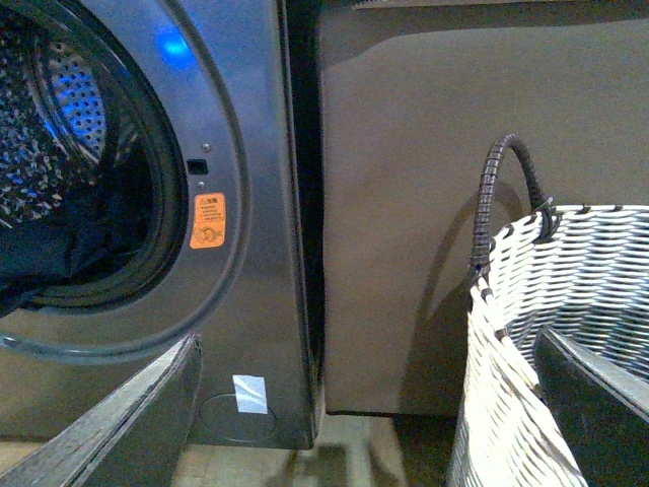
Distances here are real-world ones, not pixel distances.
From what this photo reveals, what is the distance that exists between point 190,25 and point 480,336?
10.87 inches

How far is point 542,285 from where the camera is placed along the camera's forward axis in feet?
1.238

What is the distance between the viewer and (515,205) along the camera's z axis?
327mm

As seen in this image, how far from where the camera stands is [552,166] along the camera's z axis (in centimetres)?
30.8

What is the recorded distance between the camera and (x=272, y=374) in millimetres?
432

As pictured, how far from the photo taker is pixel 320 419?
1.674ft

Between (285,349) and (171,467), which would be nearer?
(171,467)

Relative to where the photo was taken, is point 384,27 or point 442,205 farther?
point 442,205

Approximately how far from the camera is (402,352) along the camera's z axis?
417 mm

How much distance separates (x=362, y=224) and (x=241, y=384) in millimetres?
232

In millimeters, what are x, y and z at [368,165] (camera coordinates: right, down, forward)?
(35, -66, 325)

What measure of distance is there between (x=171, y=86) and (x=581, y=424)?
0.313m

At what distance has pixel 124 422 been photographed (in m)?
0.068

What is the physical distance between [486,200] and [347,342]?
0.214 metres

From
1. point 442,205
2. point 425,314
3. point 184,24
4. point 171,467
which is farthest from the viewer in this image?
point 425,314

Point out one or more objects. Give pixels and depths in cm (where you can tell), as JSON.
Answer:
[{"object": "brown cabinet", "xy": [407, 204], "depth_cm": 33.5}, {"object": "clothes", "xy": [52, 260]}, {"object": "grey-and-white woven basket", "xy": [568, 305], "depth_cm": 39.2}]

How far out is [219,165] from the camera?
1.061 feet

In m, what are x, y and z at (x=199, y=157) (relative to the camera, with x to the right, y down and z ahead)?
(-0.101, -0.073, 0.323)
